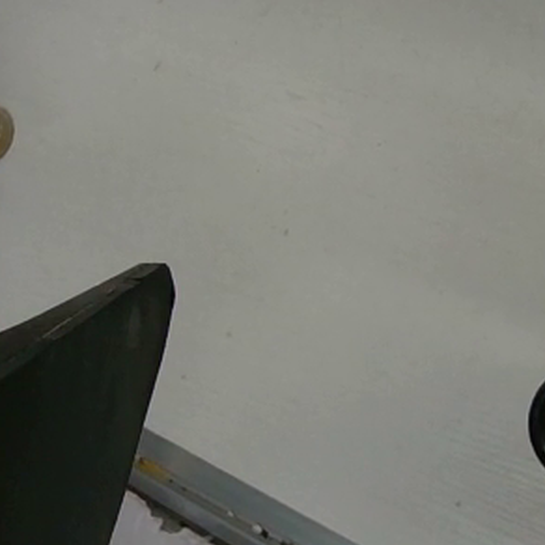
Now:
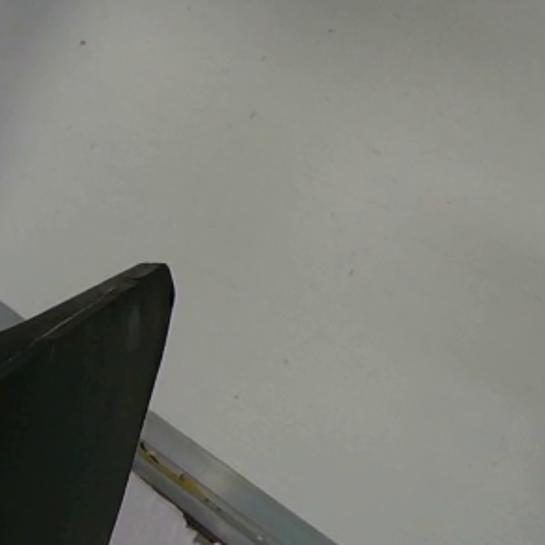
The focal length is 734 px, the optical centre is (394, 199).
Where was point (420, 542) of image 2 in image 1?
[392, 506]
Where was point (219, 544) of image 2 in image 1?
[187, 528]
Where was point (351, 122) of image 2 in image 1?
[265, 64]
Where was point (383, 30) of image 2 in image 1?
out of view
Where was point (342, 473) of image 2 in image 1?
[303, 444]
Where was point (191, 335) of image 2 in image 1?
hidden
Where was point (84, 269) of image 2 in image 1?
[2, 257]
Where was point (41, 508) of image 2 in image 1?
on the gripper
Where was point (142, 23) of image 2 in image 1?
out of view
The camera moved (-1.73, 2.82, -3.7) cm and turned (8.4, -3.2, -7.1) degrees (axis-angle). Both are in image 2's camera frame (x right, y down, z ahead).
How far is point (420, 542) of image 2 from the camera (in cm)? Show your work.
Match in image 1: (392, 506)
Lens distortion: small
Without the rotation = (392, 506) rotated by (-8.4, 3.2, 7.1) degrees = (387, 641)
Shift in y = 641 − 542 = 99 px
Pixels from centre = 641 − 199 = 442 px
Depth = (focal length × move down − pixels from centre × move ahead) ÷ shift = (734 × 2.82 − 442 × (-3.7)) ÷ 99 = (2069.88 − (-1635.4)) ÷ 99 = 3705.28 ÷ 99 = 37.4 cm
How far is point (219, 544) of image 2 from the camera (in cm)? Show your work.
Match in image 1: (187, 528)
Lens distortion: small
Without the rotation = (187, 528) rotated by (-8.4, 3.2, 7.1) degrees = (168, 632)
Shift in y = 632 − 544 = 88 px
Pixels from centre = 632 − 199 = 433 px
Depth = (focal length × move down − pixels from centre × move ahead) ÷ shift = (734 × 2.82 − 433 × (-3.7)) ÷ 88 = (2069.88 − (-1602.1)) ÷ 88 = 3671.98 ÷ 88 = 41.7 cm
